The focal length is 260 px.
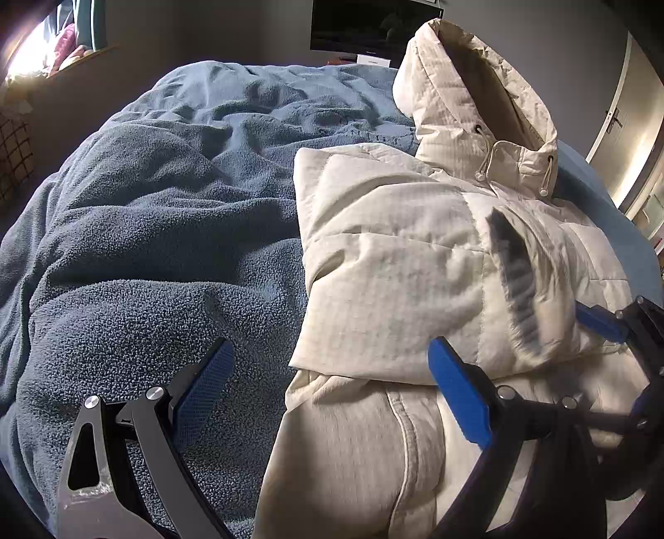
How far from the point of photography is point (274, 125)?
12.64 inches

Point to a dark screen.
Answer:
(364,29)

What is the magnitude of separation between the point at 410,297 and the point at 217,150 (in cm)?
30.0

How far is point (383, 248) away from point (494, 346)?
0.096m

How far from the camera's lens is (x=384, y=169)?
20.5 centimetres

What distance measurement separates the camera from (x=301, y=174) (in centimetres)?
22.2

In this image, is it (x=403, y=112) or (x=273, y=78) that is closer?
(x=403, y=112)

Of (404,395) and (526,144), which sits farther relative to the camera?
(526,144)

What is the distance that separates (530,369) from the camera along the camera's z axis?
0.410 feet

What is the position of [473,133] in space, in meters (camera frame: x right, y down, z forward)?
(0.186, -0.181, 0.262)

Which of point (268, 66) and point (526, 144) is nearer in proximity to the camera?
point (526, 144)

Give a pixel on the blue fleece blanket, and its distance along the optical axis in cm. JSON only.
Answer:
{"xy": [157, 232], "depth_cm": 15.8}

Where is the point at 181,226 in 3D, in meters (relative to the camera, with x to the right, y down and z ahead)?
(-0.116, -0.035, 0.172)

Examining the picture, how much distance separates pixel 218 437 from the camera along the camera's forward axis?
0.102 meters

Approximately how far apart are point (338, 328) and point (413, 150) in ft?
1.028

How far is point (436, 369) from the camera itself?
9.9cm

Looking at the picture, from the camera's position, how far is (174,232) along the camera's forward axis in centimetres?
16.7

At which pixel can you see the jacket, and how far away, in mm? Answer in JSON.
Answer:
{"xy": [352, 455], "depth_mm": 92}

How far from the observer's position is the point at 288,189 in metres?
0.260

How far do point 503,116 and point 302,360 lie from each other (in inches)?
17.67
